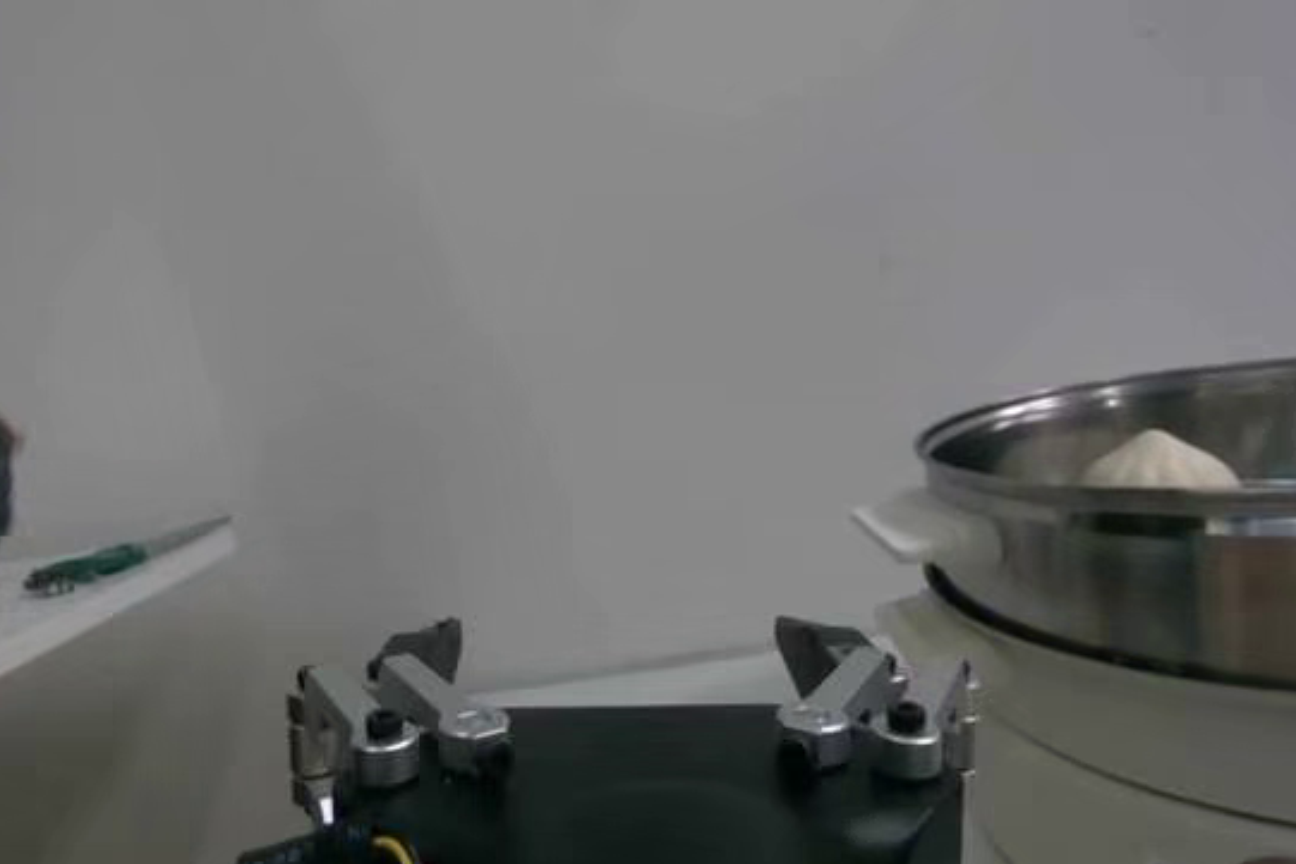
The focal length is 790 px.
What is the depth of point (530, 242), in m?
0.654
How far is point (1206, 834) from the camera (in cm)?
29.8
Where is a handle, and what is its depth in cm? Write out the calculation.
Pixel: (921, 527)
Endpoints: (861, 527), (995, 527)
Apparent size = 995 - 861 = 134 px
Physical size ≈ 6.1 cm
Depth = focal length · physical size / apparent size = 790 · 6.1 / 134 = 36.0 cm
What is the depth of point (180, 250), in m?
0.651
